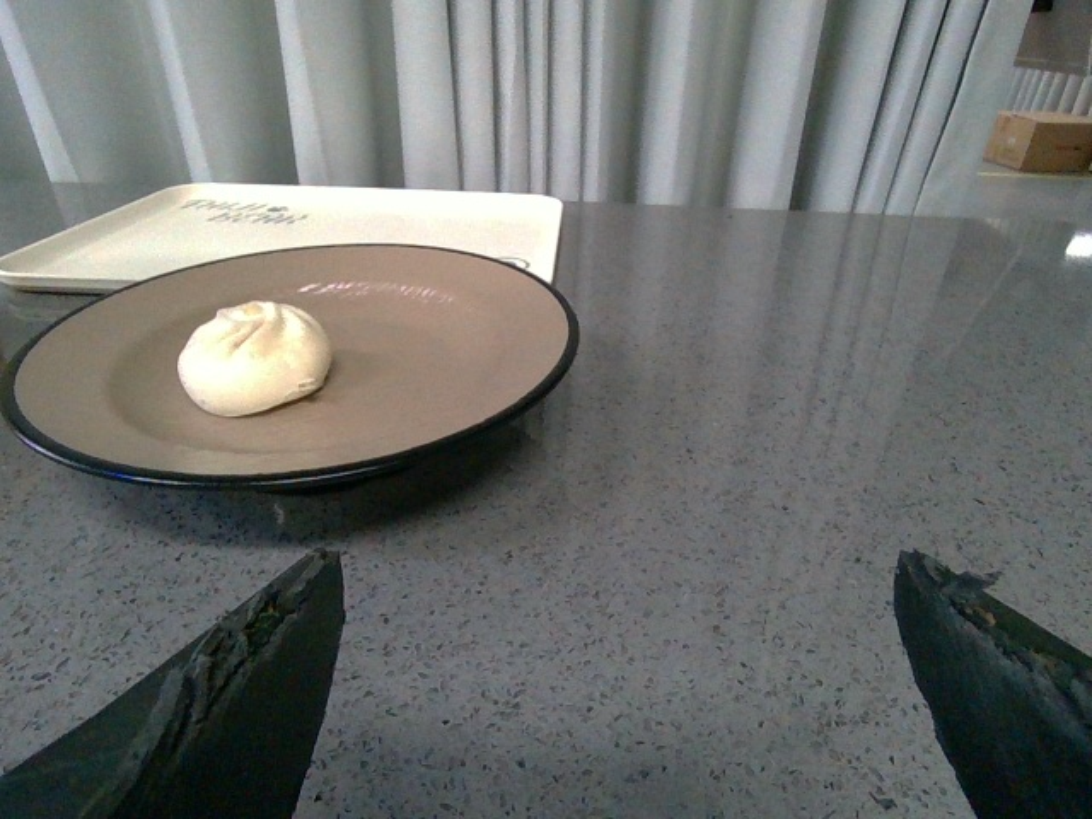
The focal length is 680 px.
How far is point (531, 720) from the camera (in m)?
0.185
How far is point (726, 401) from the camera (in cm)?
34.5
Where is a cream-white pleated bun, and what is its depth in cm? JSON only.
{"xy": [260, 357], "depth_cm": 26.2}
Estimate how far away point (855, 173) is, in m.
0.683
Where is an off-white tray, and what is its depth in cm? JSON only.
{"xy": [183, 226], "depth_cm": 59.9}
